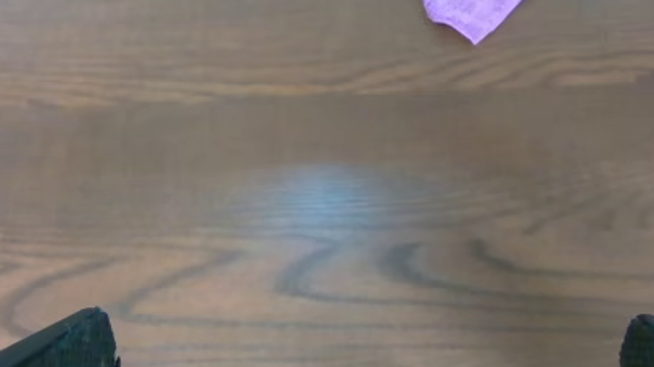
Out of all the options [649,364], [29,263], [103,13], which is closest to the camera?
[649,364]

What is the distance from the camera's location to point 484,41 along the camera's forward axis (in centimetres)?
60.1

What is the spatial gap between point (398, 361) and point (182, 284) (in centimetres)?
19.3

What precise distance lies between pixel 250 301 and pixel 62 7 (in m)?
0.463

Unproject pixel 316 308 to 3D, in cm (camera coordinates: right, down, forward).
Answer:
(-0.8, 10.4, 44.3)

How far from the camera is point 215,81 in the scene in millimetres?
582

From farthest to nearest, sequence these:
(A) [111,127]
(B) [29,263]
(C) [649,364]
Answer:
(A) [111,127] → (B) [29,263] → (C) [649,364]

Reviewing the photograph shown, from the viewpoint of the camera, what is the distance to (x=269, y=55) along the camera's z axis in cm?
60.0

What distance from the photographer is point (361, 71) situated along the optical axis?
1.908 ft

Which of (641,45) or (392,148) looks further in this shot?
(641,45)

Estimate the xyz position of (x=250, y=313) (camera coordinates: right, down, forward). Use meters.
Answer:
(-0.062, 0.107, 0.444)

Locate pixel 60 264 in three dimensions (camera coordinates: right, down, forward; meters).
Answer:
(-0.232, 0.071, 0.475)

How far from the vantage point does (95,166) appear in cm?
52.9

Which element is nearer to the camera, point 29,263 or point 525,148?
point 29,263

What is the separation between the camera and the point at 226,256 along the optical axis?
1.545ft

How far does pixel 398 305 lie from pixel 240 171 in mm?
199

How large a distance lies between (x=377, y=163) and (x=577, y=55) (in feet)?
0.924

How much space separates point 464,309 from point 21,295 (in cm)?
37.4

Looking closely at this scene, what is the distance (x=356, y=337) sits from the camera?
428mm

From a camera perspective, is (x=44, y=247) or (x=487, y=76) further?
(x=487, y=76)

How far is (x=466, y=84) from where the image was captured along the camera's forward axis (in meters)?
0.567

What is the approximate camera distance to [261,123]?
0.549 meters

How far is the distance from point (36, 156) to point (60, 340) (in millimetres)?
520
